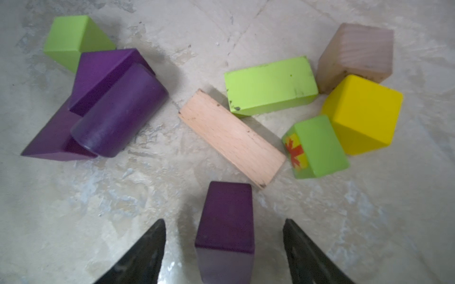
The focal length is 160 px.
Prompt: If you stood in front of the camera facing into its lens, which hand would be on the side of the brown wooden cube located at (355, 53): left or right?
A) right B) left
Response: B) left

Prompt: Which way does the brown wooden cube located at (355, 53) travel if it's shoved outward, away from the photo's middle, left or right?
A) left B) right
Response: B) right

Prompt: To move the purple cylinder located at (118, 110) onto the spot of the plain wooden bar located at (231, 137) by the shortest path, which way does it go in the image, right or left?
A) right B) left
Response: A) right

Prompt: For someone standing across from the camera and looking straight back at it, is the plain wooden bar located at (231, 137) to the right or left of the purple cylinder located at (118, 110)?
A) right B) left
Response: B) left

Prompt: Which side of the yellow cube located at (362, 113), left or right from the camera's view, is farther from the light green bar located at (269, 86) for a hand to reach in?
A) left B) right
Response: B) right

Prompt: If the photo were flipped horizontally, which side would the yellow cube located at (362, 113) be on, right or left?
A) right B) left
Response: B) left

